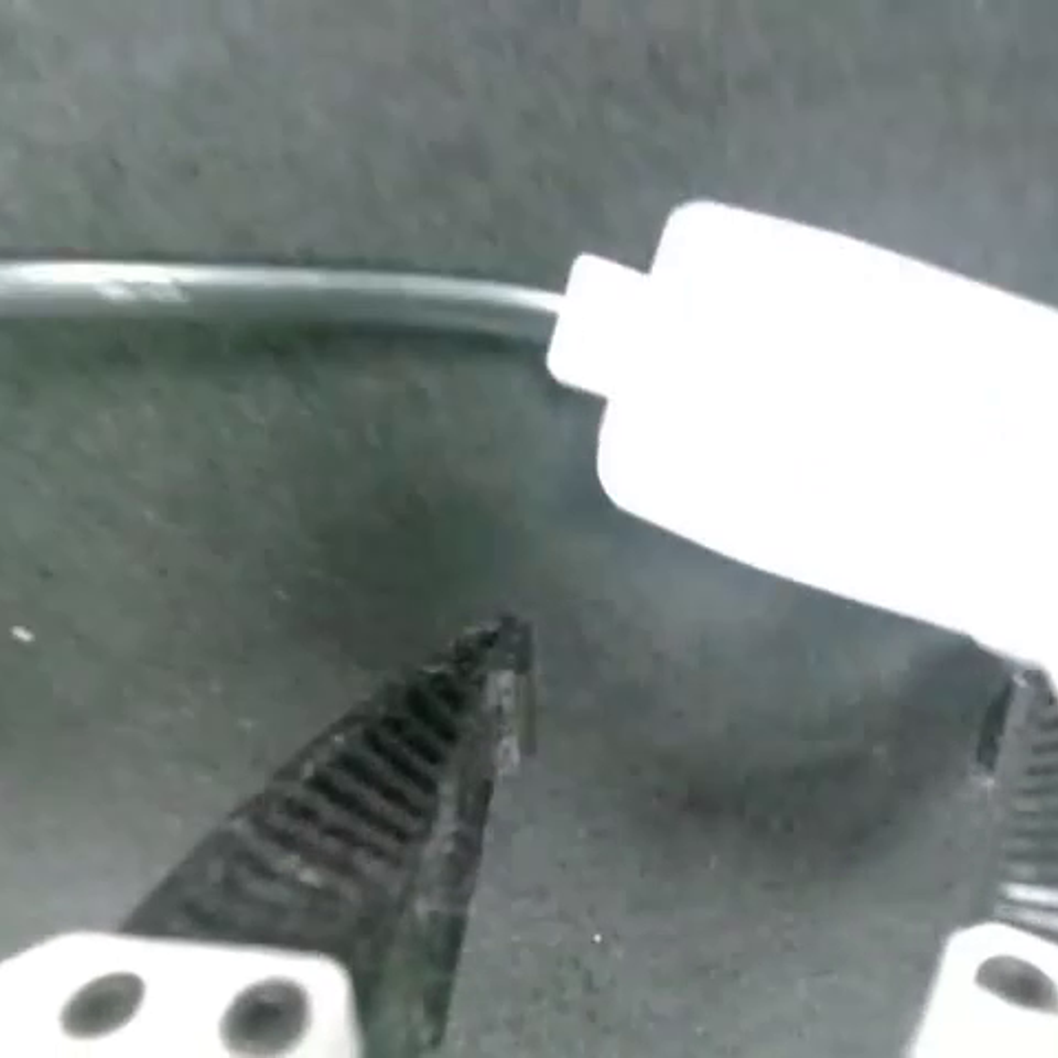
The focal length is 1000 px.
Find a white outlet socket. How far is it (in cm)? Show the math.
Position in the image: (882, 472)
Endpoints: (863, 603), (1039, 305)
Apparent size = √((1039 − 863)² + (603 − 305)²) = 346 px
Physical size ≈ 3.6 cm
Distance = focal length × physical size ÷ apparent size = 1000 × 3.6 ÷ 346 = 10.4 cm
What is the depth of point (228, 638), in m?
0.128
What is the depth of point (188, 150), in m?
0.102
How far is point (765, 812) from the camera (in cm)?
14.1
